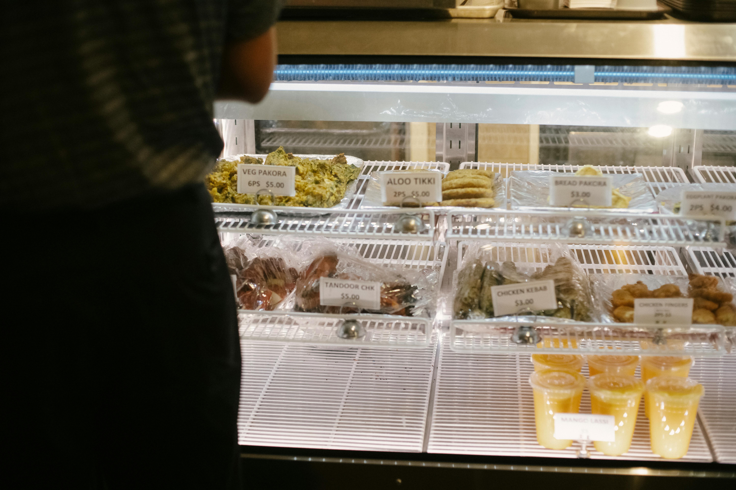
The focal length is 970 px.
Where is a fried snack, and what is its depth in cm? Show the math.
Position in the image: (470, 203)
Opposite edges: (439, 203), (495, 203)
Span in the image = 495 − 439 = 56 px
True span ≈ 8.6 cm
Depth = focal length × true span ÷ span in the image = 970 × 8.6 ÷ 56 = 149.0 cm
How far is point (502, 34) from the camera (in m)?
1.345
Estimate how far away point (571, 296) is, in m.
1.543
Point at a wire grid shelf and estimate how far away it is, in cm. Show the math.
Position in the image: (508, 411)
Opposite edges: (436, 394), (712, 458)
Span in the image = √((712 − 436)² + (458 − 394)²) = 283 px
True span ≈ 46.6 cm
Depth = focal length × true span ÷ span in the image = 970 × 46.6 ÷ 283 = 159.7 cm
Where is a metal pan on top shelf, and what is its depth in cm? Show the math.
Position in the image: (293, 209)
Opposite edges: (212, 203), (358, 183)
Span in the image = √((358 − 212)² + (203 − 183)²) = 147 px
True span ≈ 23.3 cm
Depth = focal length × true span ÷ span in the image = 970 × 23.3 ÷ 147 = 153.7 cm
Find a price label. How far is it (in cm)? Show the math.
Position in the image: (349, 293)
Opposite edges: (319, 290), (380, 296)
Span in the image = √((380 − 319)² + (296 − 290)²) = 61 px
True span ≈ 9.6 cm
Depth = focal length × true span ÷ span in the image = 970 × 9.6 ÷ 61 = 152.7 cm
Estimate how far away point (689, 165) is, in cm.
170.1
